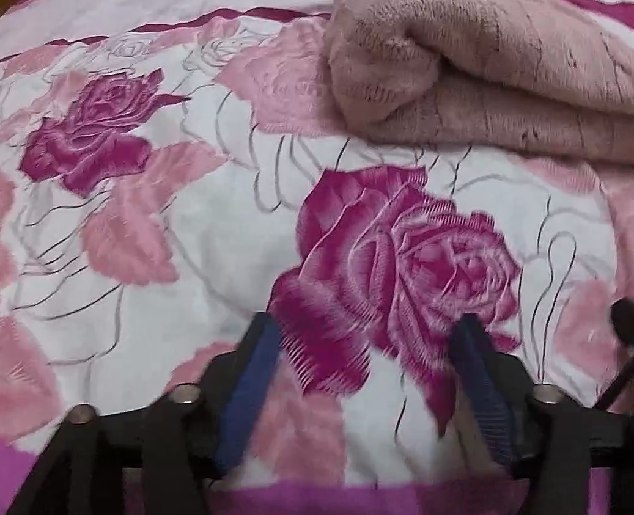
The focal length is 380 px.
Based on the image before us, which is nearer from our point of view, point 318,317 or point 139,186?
point 318,317

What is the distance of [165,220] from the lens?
0.133 metres

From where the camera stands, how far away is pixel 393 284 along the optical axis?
0.126 metres

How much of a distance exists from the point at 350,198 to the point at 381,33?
67mm

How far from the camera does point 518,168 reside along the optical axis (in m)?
0.155

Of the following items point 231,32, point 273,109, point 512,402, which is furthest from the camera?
point 231,32

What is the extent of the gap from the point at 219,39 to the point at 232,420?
225 mm

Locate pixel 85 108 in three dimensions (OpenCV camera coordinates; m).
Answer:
(-0.133, -0.078, 0.169)

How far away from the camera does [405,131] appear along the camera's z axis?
6.19 inches

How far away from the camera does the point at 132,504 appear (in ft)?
0.275

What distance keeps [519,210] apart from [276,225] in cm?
10.2

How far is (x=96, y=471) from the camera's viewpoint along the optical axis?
5.7 centimetres

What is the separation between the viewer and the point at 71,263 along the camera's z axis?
0.122 metres

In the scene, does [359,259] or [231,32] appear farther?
[231,32]

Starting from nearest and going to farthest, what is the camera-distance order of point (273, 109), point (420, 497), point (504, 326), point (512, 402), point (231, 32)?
point (512, 402) < point (420, 497) < point (504, 326) < point (273, 109) < point (231, 32)

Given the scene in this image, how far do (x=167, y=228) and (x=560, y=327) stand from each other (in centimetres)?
15.1

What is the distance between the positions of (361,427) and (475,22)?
152 mm

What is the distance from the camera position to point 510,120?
0.150 meters

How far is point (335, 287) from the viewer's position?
12.5cm

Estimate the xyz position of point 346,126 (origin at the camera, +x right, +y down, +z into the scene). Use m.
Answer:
(0.013, -0.060, 0.164)

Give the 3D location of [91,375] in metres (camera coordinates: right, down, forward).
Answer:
(-0.075, 0.040, 0.103)

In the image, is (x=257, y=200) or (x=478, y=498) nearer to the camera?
(x=478, y=498)

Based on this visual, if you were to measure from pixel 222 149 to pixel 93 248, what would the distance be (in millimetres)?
68
